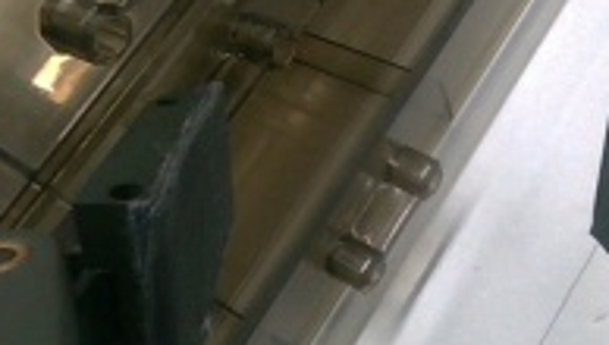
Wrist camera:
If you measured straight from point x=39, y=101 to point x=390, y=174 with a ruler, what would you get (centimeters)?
7.4 centimeters
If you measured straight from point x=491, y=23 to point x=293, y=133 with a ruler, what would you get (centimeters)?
6.4 centimeters
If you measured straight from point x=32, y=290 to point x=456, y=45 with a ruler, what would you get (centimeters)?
14.7 centimeters
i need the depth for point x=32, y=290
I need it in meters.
0.069 meters
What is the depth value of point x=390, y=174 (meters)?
0.153 meters
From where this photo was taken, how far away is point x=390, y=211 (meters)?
0.153 meters
